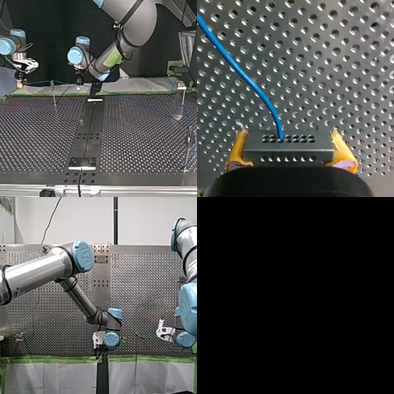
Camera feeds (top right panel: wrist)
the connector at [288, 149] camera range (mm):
110
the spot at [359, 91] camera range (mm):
305
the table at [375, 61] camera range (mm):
285
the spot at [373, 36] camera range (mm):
267
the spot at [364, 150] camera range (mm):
359
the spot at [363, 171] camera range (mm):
385
